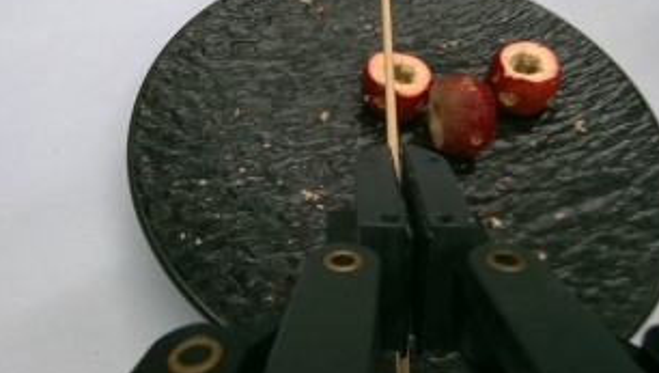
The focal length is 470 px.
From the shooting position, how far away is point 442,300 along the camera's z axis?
76mm

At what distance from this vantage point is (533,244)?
0.164 m

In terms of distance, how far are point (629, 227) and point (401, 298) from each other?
12.6cm

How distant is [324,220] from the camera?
6.54 inches

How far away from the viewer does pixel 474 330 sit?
0.226ft

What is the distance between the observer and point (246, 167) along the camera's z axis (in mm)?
173

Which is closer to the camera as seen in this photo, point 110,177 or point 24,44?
point 110,177

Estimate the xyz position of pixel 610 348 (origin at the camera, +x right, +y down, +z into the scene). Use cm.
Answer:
(3.1, 1.8, 5.1)

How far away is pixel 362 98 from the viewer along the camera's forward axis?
198mm

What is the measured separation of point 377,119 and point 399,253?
0.124 m

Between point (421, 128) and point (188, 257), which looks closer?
point (188, 257)

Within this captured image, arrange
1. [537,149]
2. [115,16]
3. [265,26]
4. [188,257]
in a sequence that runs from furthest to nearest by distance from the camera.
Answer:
[115,16] → [265,26] → [537,149] → [188,257]

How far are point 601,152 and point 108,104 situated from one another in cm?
20.8

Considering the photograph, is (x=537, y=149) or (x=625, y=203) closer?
(x=625, y=203)

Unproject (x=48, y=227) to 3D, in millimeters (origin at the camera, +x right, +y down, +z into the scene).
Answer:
(-101, 14, 171)

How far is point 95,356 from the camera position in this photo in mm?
149

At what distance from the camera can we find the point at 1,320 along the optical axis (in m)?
0.153

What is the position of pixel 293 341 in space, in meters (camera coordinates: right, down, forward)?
(-0.004, 0.018, 0.055)

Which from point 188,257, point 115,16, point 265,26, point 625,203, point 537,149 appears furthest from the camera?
point 115,16

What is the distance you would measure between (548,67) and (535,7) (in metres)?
0.055

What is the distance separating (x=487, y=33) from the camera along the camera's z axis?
22.2cm

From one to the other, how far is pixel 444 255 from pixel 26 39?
23.3 cm

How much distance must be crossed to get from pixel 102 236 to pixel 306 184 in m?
0.075
